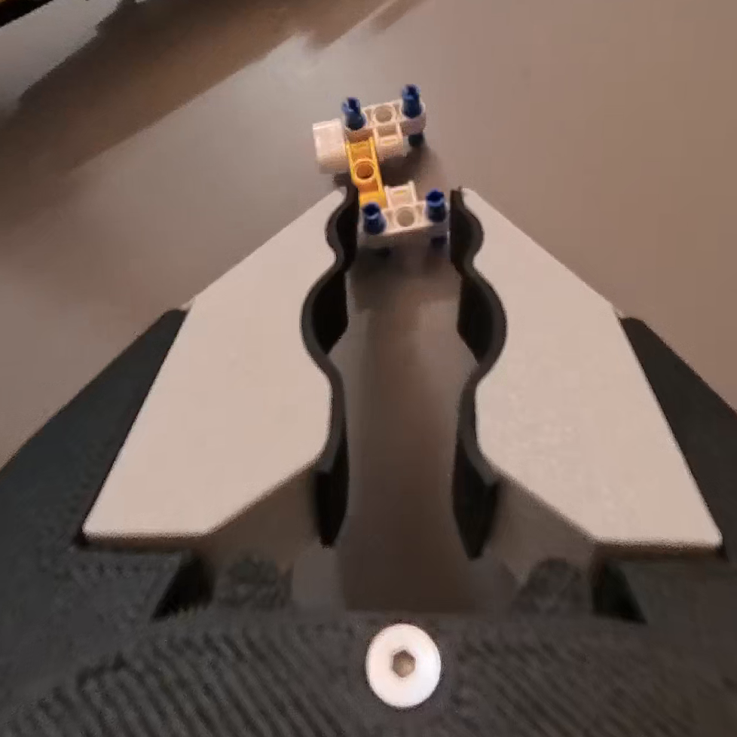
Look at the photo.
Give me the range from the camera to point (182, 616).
2.6 inches.
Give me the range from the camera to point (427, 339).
6.3 inches.
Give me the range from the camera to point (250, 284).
3.9 inches.
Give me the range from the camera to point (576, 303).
3.7 inches.
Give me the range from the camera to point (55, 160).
7.4 inches.
